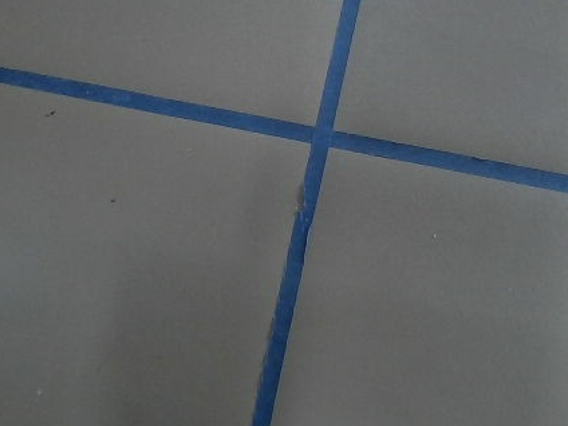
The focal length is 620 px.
Less than 0.58 metres from the camera: is that where the spot at [515, 387] is? Write 1 for yes and 0 for no. 1
Say the depth of the spot at [59, 165]. Round it. 0.36 metres
Quick check: how far is the spot at [59, 165] from the spot at [515, 387]? Round it. 0.28 metres
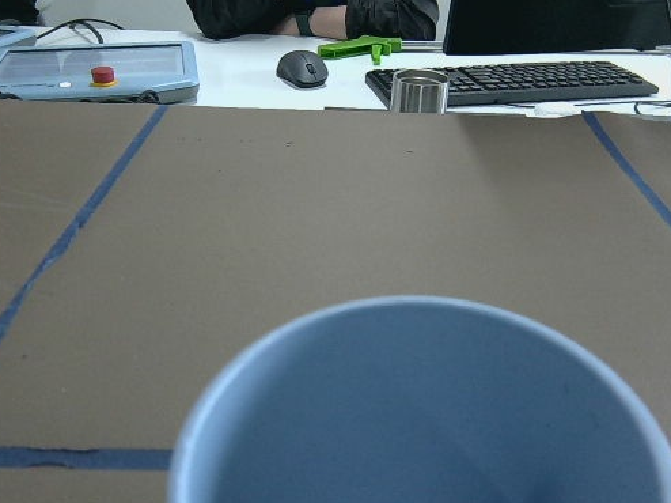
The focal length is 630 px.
Less than 0.1 metres from the camera: is that where the spot at [78, 352] is? Write 1 for yes and 0 for no. 0
Say the depth of the spot at [523, 165]. Round it. 0.50 metres
Quick check: how far is the spot at [364, 182] from the spot at [78, 352]? Round it. 0.24 metres
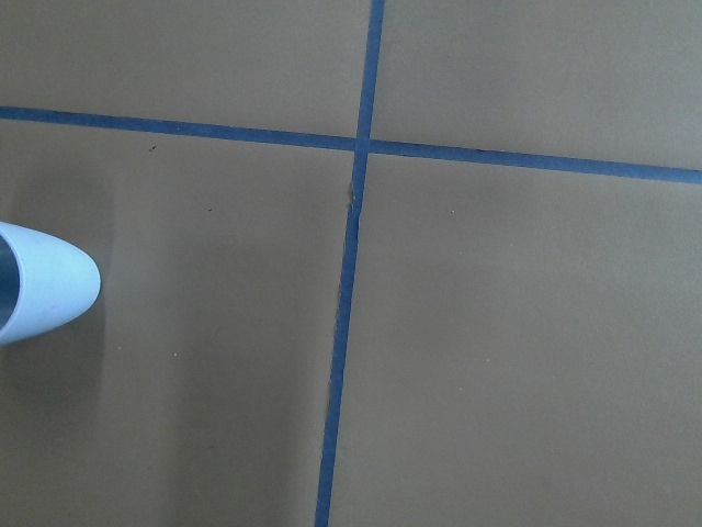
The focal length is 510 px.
Less than 0.2 metres from the camera: is that where the spot at [273, 243] is? Write 1 for yes and 0 for no. 0
Say the depth of the spot at [611, 203]. Round it. 0.37 metres
Quick check: how far is the spot at [622, 73] from the spot at [273, 243]? Round it. 0.29 metres
